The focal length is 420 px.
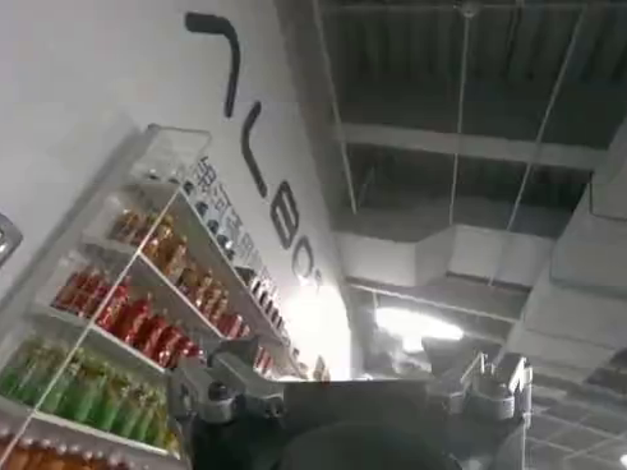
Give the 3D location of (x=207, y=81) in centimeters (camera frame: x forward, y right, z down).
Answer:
(243.5, -60.4, -87.4)

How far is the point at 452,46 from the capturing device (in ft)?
11.34

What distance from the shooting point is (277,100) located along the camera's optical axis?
324.0cm

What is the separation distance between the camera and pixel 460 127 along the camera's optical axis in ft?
11.64

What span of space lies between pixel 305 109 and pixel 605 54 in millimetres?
2302

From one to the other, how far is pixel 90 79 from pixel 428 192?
13.055 ft

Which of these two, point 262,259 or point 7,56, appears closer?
point 7,56

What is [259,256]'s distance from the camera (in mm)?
3499

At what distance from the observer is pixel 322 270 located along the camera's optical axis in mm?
5154

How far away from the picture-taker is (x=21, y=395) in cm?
153.8

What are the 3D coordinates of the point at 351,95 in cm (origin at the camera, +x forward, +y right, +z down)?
(416.2, 37.6, -136.7)

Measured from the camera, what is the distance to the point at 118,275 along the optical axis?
176.9 centimetres

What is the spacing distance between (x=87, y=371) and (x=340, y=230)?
365.0cm

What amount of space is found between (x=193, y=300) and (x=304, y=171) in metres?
2.12

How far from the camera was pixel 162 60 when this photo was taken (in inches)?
81.98

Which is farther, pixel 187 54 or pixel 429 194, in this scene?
pixel 429 194

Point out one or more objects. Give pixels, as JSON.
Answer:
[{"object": "exposed industrial ceiling", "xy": [511, 153]}]

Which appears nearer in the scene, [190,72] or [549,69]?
[190,72]
